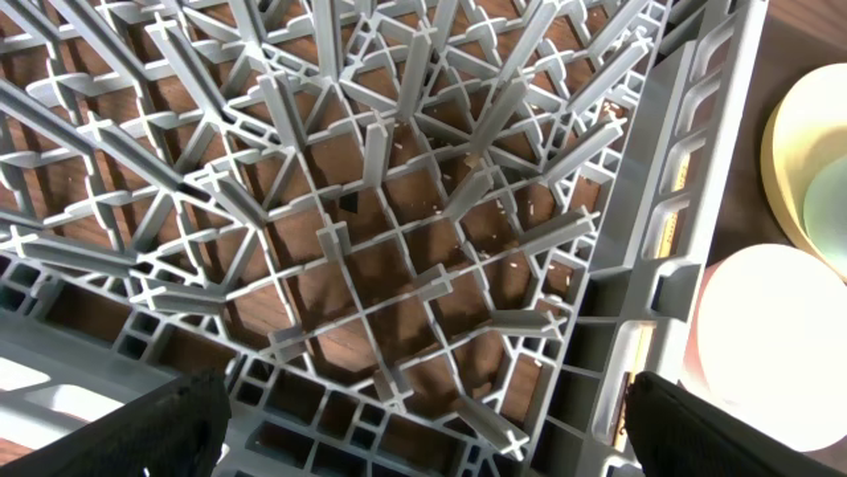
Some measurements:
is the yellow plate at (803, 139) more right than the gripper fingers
yes
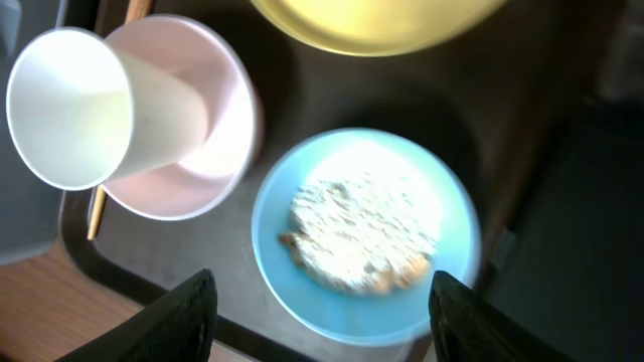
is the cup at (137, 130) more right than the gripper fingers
no
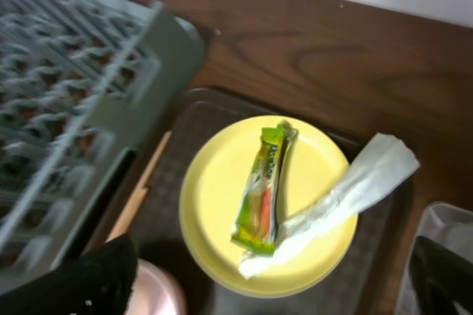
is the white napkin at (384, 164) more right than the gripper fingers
yes
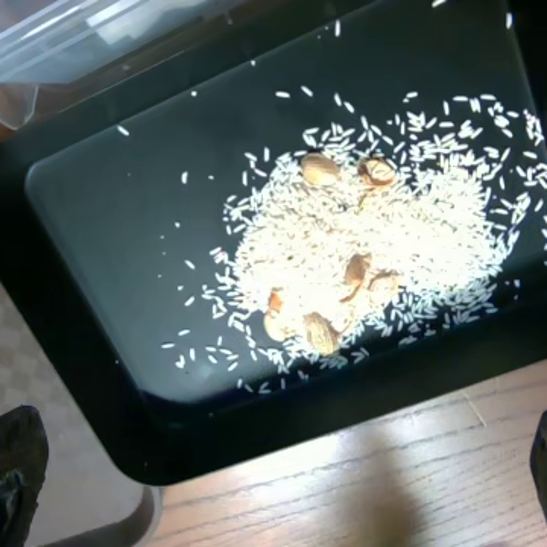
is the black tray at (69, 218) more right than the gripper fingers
no
